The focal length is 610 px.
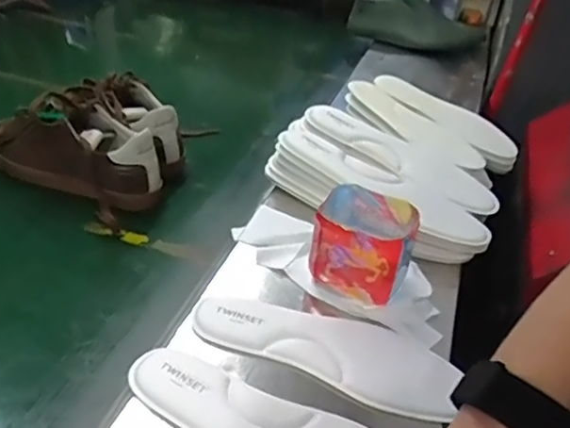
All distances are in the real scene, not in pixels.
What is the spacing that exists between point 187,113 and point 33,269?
136.4 cm

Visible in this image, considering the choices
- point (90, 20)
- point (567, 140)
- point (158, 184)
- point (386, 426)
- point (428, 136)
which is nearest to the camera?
point (386, 426)

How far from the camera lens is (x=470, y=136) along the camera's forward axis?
2.964 ft

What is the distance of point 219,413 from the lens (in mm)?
466

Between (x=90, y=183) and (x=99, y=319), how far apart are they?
0.662 ft

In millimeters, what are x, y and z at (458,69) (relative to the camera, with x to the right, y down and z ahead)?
(372, -311, 1323)

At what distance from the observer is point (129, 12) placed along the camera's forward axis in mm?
1724

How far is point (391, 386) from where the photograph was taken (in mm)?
519

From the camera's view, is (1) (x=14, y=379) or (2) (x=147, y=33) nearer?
(1) (x=14, y=379)

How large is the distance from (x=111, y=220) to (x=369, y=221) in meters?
0.292

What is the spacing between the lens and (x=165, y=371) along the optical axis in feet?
1.615

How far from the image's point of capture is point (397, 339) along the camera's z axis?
1.835 ft

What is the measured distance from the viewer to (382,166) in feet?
2.506

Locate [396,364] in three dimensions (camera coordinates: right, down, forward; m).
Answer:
(0.098, 0.132, 0.540)

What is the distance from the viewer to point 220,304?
0.563m

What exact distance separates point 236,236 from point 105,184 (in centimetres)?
16.8

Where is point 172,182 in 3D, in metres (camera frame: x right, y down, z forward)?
(-0.150, -0.042, 0.809)

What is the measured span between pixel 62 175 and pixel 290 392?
41.6 cm

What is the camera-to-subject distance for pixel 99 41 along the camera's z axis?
177.1 cm

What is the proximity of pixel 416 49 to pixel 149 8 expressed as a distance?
80.6 cm

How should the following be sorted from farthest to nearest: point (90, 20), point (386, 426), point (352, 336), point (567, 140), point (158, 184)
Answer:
point (90, 20) → point (567, 140) → point (158, 184) → point (352, 336) → point (386, 426)

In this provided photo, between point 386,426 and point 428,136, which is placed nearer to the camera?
point 386,426
